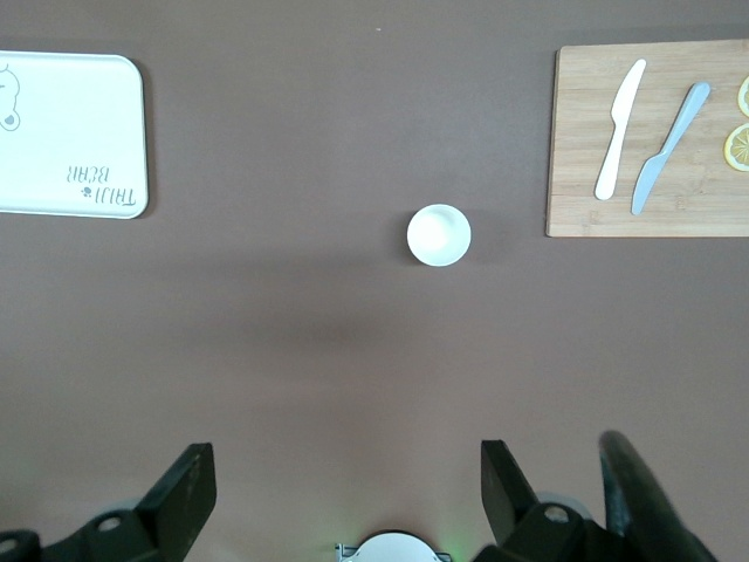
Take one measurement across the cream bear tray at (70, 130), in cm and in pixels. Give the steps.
Real span ≈ 22.3 cm
Opposite edges: (75, 54), (75, 216)
Span in pixels = 216 − 54 = 162 px
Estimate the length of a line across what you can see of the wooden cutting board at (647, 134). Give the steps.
Real span ≈ 24.0 cm
Opposite edges: (647, 43), (647, 237)
Span in pixels = 237 − 43 = 194 px
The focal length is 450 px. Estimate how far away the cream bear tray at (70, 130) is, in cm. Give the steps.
Depth = focal length × real span ÷ span in pixels = 450 × 22.3 ÷ 162 = 61.9 cm
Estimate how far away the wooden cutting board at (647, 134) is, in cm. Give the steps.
Depth = focal length × real span ÷ span in pixels = 450 × 24.0 ÷ 194 = 55.7 cm
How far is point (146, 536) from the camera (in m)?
0.10
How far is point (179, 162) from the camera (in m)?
0.64
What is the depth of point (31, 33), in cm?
62.1
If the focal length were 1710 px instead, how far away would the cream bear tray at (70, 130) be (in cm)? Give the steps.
Depth = focal length × real span ÷ span in pixels = 1710 × 22.3 ÷ 162 = 235.4 cm
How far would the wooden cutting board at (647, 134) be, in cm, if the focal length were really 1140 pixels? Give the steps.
Depth = focal length × real span ÷ span in pixels = 1140 × 24.0 ÷ 194 = 141.0 cm
